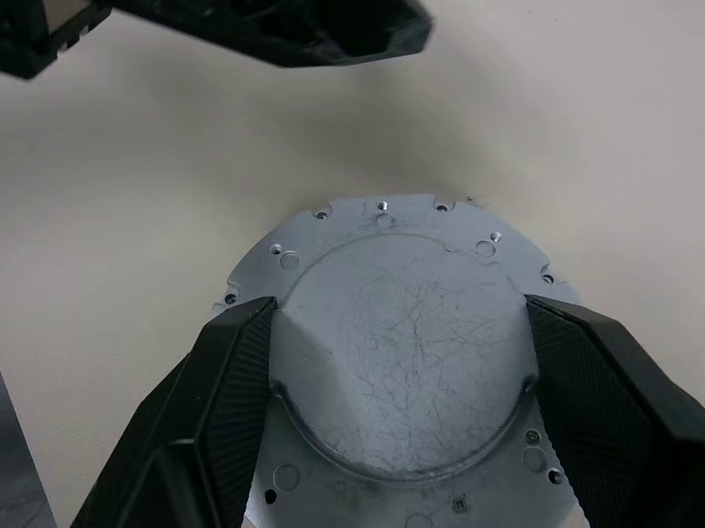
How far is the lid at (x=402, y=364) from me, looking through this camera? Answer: 3.5 inches
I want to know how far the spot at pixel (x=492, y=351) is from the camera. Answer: 3.5 inches
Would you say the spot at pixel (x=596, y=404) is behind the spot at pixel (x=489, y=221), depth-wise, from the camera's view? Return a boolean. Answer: false
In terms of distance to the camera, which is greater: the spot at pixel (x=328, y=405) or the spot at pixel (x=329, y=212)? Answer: the spot at pixel (x=329, y=212)
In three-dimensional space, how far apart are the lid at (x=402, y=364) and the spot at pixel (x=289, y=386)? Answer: 0.9 inches
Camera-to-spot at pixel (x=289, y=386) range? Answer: 3.4 inches
